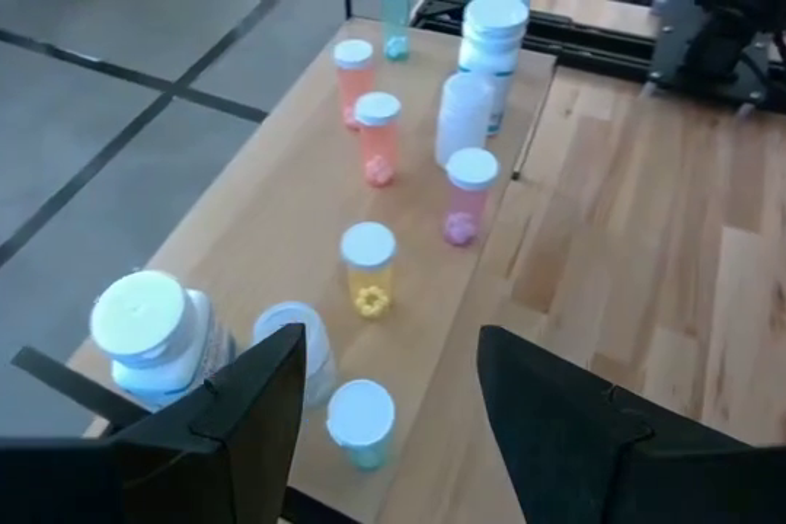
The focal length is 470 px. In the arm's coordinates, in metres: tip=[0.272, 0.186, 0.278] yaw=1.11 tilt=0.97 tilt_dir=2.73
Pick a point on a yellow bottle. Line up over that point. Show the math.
Yellow bottle: pixel (370, 245)
Spot straight below the gripper: (402, 519)
Error right in the image ≈ -0.011 m
Error up in the image ≈ 0.094 m
Image right, in the arm's axes = (cos(yaw), sin(yaw)) = (cos(1.11), sin(1.11)) = (0.445, 0.896)
Image up, in the arm's axes = (-sin(yaw), cos(yaw)) = (-0.896, 0.445)
Move = error right · image right + error up · image up = -0.011 · (0.445, 0.896) + 0.094 · (-0.896, 0.445) = (-0.089, 0.032) m
New position = tip + move = (0.272, 0.186) + (-0.089, 0.032) = (0.183, 0.218) m
Distance to move = √((-0.089)² + 0.032²) = 0.095 m
Already lined up (within 0.02 m)? 0.095 ≥ 0.02, so no
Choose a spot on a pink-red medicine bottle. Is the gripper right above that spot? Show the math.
Pink-red medicine bottle: pixel (473, 168)
Spot straight below the gripper: (402, 519)
Error right in the image ≈ 0.046 m
Error up in the image ≈ 0.142 m
Image right, in the arm's axes = (cos(yaw), sin(yaw)) = (cos(1.11), sin(1.11)) = (0.445, 0.896)
Image up, in the arm's axes = (-sin(yaw), cos(yaw)) = (-0.896, 0.445)
Move = error right · image right + error up · image up = 0.046 · (0.445, 0.896) + 0.142 · (-0.896, 0.445) = (-0.107, 0.104) m
New position = tip + move = (0.272, 0.186) + (-0.107, 0.104) = (0.165, 0.290) m
Distance to move = √((-0.107)² + 0.104²) = 0.149 m
Lined up (within 0.02 m)? 0.149 ≥ 0.02, so no
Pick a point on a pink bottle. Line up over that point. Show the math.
Pink bottle: pixel (379, 104)
Spot straight below the gripper: (402, 519)
Error right in the image ≈ -0.004 m
Error up in the image ≈ 0.199 m
Image right, in the arm's axes = (cos(yaw), sin(yaw)) = (cos(1.11), sin(1.11)) = (0.445, 0.896)
Image up, in the arm's axes = (-sin(yaw), cos(yaw)) = (-0.896, 0.445)
Move = error right · image right + error up · image up = -0.004 · (0.445, 0.896) + 0.199 · (-0.896, 0.445) = (-0.180, 0.085) m
New position = tip + move = (0.272, 0.186) + (-0.180, 0.085) = (0.092, 0.271) m
Distance to move = √((-0.180)² + 0.085²) = 0.199 m
Already lined up (within 0.02 m)? 0.199 ≥ 0.02, so no
